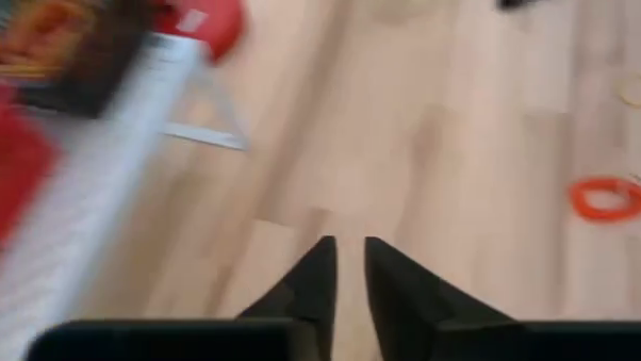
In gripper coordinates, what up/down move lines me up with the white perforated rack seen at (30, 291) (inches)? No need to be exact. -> It's 2 in down.
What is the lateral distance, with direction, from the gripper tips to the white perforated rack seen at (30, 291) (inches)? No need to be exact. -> Just about 7 in left.
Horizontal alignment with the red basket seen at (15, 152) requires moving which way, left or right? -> Left, as far as I can tell.
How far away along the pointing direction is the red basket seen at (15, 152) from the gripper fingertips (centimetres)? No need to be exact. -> 8 cm or so.
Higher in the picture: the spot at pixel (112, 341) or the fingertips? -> In the picture, the fingertips appear higher than the spot at pixel (112, 341).
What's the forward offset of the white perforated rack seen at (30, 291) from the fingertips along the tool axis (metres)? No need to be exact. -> About 0.06 m.
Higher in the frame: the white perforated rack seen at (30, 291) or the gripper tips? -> The gripper tips are higher in the frame.
